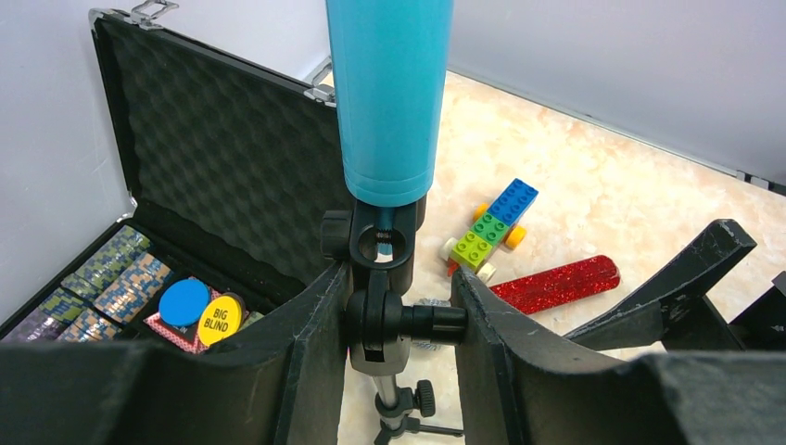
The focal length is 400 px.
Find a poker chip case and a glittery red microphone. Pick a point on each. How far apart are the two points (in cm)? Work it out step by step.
Poker chip case: pixel (227, 133), depth ≈ 35.2 cm
Glittery red microphone: pixel (564, 285), depth ≈ 42.4 cm
Difference across the image ≈ 35.7 cm
Depth difference = 42.4 - 35.2 = 7.2 cm
Straight-line distance = √(difference across the image² + depth difference²) = √(35.7² + 7.2²) = 36.4 cm
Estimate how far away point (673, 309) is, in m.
0.240
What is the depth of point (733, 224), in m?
0.211
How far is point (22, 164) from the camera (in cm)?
35.7
